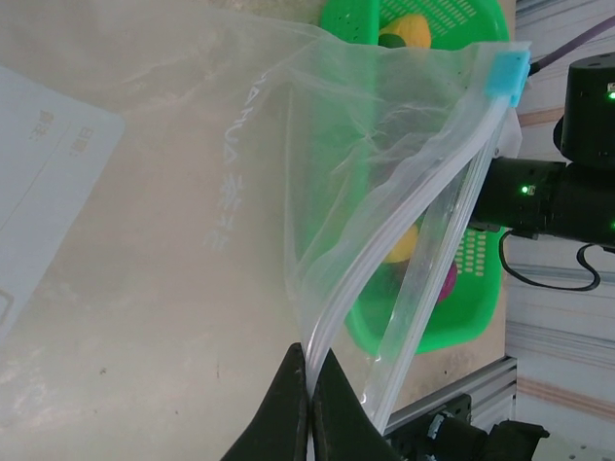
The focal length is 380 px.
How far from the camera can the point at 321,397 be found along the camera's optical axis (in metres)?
0.069

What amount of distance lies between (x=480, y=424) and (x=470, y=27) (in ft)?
2.027

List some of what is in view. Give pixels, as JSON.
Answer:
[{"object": "zipper", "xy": [423, 202]}]

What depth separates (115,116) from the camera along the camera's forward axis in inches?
10.00

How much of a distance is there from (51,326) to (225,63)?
23.0 centimetres

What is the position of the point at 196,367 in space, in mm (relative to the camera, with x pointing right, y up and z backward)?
(-88, -108, -299)

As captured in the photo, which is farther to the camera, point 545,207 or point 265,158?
point 265,158

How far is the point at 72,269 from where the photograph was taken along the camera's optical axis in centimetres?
24.0

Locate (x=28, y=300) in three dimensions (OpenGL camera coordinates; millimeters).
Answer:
(-169, -42, -225)

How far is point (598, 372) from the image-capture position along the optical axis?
65.8 centimetres

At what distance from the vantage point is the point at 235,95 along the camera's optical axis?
316 millimetres

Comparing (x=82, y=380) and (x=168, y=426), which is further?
(x=168, y=426)

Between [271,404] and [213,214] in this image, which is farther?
[213,214]

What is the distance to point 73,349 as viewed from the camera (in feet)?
0.792

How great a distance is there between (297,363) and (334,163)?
28.4cm

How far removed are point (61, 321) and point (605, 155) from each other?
14.16 inches

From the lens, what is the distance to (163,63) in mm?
275

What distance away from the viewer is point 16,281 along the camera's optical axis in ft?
0.724
